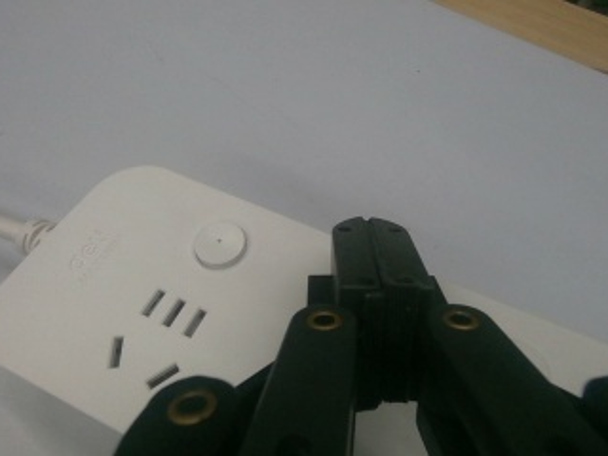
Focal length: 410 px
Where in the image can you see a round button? (221, 246)
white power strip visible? yes
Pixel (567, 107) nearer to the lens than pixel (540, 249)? no
